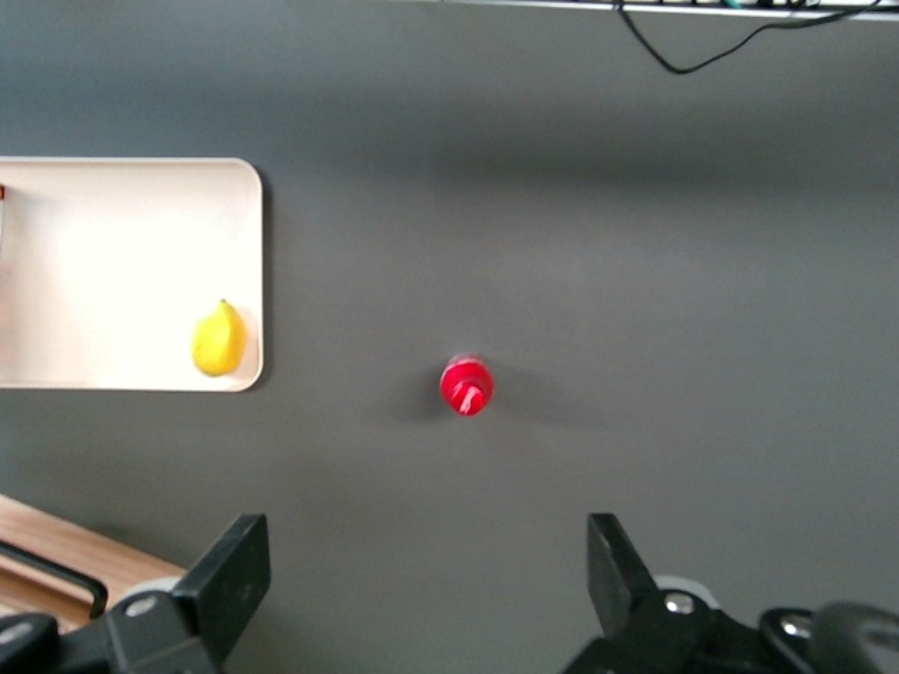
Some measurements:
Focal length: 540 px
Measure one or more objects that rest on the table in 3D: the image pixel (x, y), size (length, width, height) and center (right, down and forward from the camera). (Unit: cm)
- red bottle: [465, 384]; [4.5, 4.0, 17.8]; [1.5, 4.1, 54.4] cm

